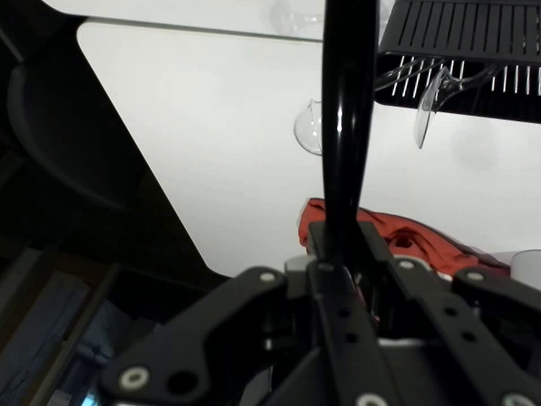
What's the camera depth reading for the spot at pixel (127,82) in meters? Format: JSON

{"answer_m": 0.70}

I need to know: is the spot at pixel (207,367) over 0.063 metres from the camera? Format: JSON

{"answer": true}

the spot at pixel (499,26) further from lens than the spot at pixel (55,312)
Format: JSON

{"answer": false}

What's the distance from my viewpoint to the spot at pixel (16,263) in meters? Format: JSON

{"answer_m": 4.39}

Would you say the spot at pixel (24,381) sits under 7.2 metres away from the camera? Format: JSON

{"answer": true}

Please tell me the depth of the spot at pixel (152,274) as seen from the camera. Measure in meters. Format: JSON

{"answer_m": 4.48}

Roughly how far is the spot at pixel (127,82) from the spot at pixel (55,312) in the actual scene in meters? Format: JSON

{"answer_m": 4.51}

